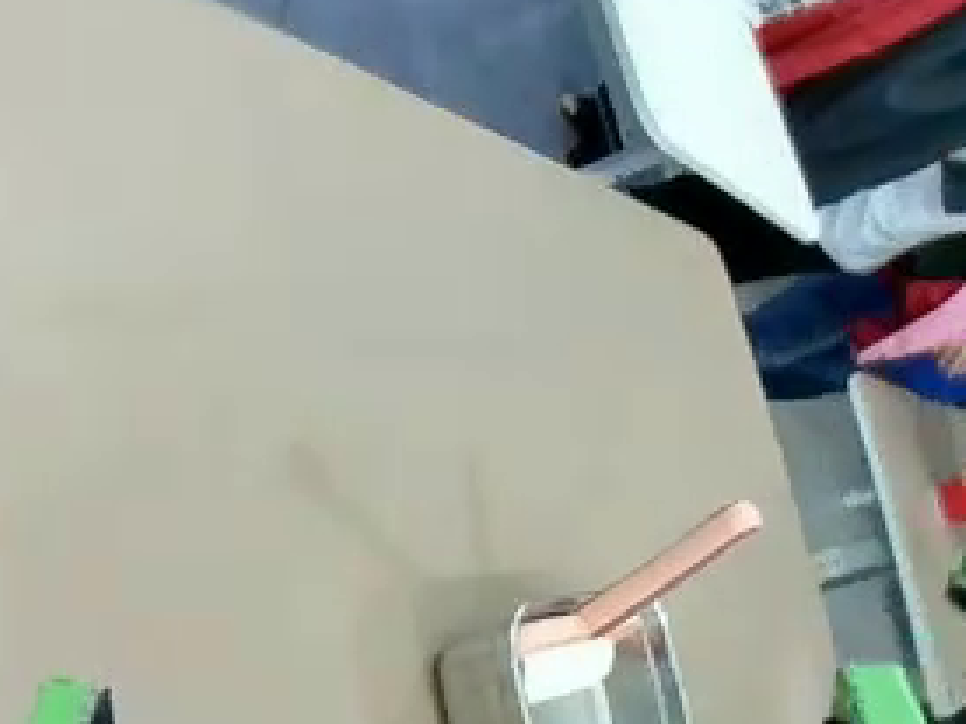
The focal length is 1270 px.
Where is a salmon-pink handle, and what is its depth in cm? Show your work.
Pixel: (726, 526)
Edge pixels: (583, 625), (757, 509)
Size in the image = √((757 − 583)² + (625 − 509)²) = 209 px
Actual size ≈ 10.9 cm
Depth = focal length × actual size / size in the image = 1270 × 10.9 / 209 = 66.2 cm
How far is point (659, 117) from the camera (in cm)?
129.6
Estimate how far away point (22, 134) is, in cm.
51.6
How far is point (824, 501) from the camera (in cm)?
199.9
